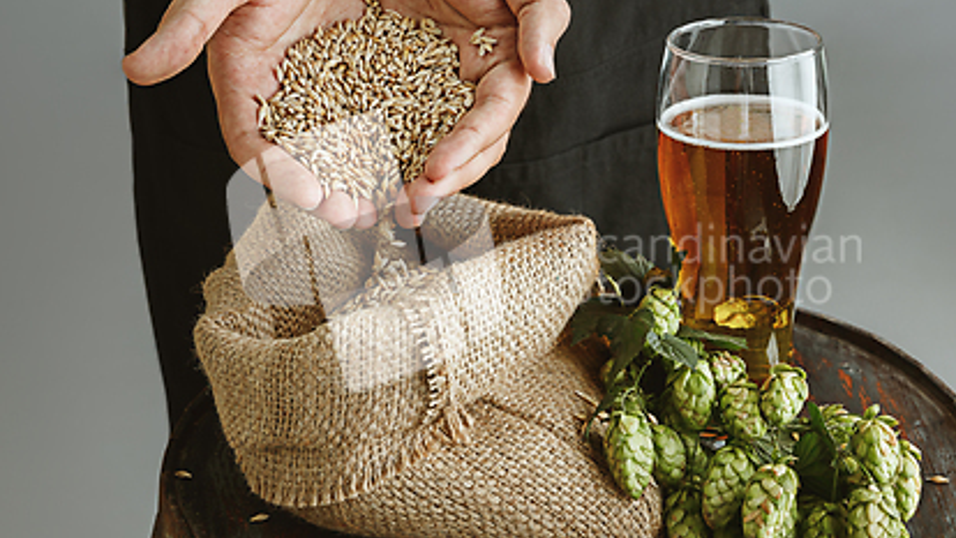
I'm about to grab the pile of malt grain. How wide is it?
About 10.0 centimetres
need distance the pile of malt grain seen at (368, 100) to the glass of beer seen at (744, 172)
About 22.6 centimetres
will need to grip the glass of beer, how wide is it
About 8.4 centimetres
